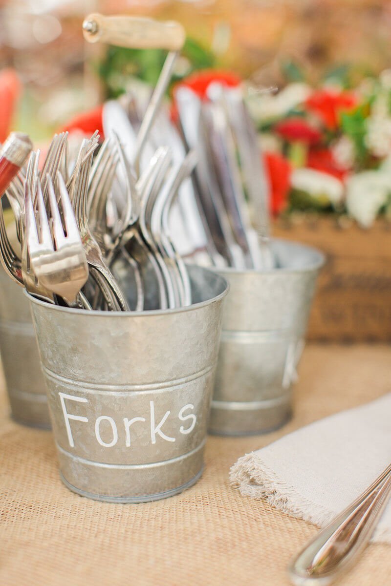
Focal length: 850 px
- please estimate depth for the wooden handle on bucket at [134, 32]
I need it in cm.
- From the viewpoint of this photo, the wooden handle on bucket at [134, 32] is 61.5 cm away.
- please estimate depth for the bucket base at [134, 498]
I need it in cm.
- From the viewpoint of this photo, the bucket base at [134, 498] is 54.3 cm away.
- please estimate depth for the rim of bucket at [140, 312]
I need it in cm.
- From the viewpoint of this photo, the rim of bucket at [140, 312] is 50.1 cm away.
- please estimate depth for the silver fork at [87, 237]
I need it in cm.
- From the viewpoint of this photo, the silver fork at [87, 237] is 53.0 cm away.
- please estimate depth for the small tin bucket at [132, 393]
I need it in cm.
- From the viewpoint of this photo, the small tin bucket at [132, 393] is 51.8 cm away.
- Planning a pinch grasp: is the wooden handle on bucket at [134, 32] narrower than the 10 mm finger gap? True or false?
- false
